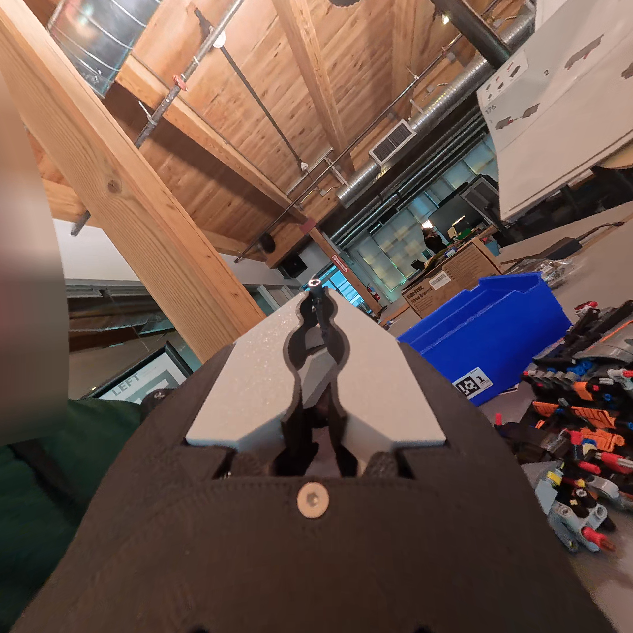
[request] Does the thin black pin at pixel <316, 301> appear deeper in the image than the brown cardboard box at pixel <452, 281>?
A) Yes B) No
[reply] B
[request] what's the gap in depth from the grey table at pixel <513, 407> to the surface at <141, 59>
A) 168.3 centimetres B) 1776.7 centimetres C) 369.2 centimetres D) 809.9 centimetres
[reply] A
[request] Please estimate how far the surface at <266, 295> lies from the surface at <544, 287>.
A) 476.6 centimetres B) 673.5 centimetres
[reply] A
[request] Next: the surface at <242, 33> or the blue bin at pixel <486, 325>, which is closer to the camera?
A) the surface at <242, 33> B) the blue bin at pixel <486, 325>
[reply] B
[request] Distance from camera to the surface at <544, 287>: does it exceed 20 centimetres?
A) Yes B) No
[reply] A
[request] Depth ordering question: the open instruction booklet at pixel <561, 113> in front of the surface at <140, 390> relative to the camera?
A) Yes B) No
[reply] A
